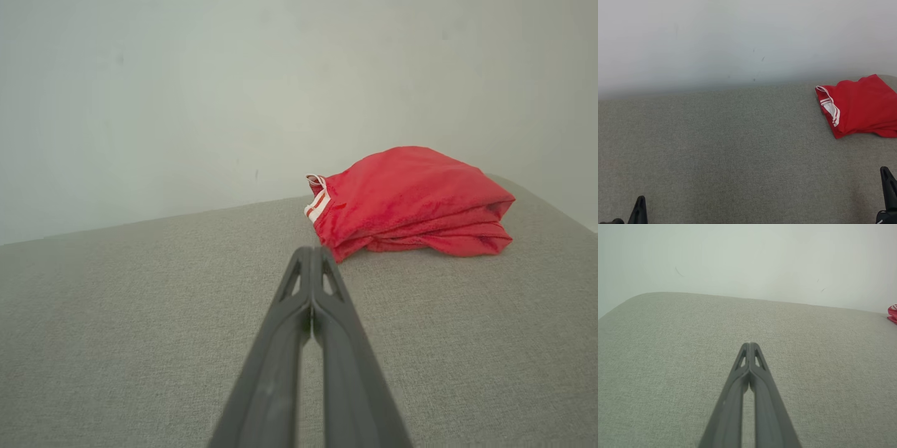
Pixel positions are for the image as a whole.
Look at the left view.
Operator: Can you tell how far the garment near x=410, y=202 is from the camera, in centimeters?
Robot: 30.6 centimeters
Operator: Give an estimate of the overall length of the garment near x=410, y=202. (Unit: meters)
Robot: 0.210 meters
